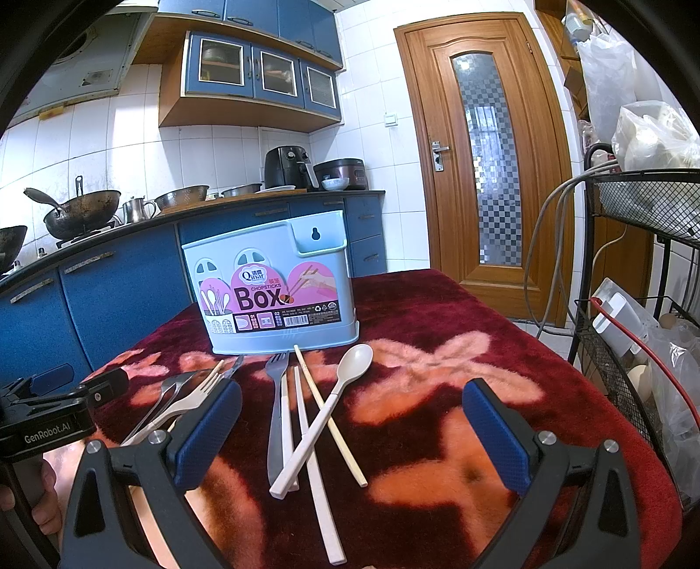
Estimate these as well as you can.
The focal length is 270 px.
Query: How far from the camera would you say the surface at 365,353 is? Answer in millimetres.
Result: 242mm
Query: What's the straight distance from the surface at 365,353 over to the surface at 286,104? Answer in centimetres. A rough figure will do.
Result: 143cm
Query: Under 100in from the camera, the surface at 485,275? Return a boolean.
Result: true
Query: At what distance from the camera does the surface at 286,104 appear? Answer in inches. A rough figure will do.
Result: 43in
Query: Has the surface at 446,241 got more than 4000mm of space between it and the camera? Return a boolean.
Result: false
